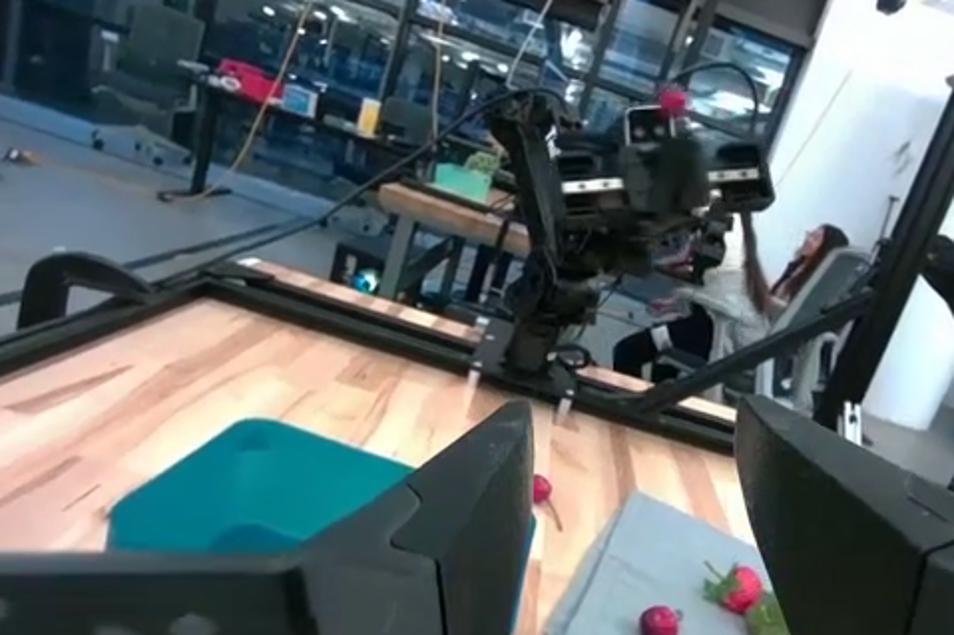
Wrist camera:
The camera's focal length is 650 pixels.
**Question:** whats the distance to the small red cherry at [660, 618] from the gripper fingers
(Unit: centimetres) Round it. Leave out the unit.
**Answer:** 35

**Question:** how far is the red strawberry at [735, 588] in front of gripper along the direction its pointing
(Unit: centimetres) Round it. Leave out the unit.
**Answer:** 27

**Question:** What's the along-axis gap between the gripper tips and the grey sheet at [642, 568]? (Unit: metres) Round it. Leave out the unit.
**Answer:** 0.29

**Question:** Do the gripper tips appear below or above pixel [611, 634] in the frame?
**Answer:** above

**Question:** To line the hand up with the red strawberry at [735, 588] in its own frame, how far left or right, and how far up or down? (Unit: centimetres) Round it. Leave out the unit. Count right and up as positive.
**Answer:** [11, -29]

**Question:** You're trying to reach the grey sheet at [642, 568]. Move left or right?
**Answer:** right

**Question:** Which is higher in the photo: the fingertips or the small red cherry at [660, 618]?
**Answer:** the fingertips

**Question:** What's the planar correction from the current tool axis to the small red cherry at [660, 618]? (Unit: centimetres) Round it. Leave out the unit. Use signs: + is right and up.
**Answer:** [4, -26]

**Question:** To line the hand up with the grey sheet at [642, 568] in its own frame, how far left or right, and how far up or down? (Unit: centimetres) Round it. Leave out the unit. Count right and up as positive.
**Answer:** [4, -29]

